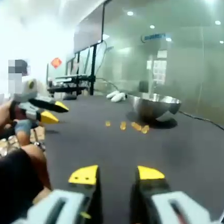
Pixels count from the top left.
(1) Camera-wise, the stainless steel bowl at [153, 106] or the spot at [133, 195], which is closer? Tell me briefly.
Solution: The nearer one is the spot at [133, 195].
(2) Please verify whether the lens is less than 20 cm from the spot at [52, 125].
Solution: No
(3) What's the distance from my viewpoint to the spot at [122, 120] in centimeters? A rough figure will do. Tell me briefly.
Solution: Around 38 cm.
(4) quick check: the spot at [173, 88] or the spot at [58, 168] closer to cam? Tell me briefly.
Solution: That's the spot at [58, 168].
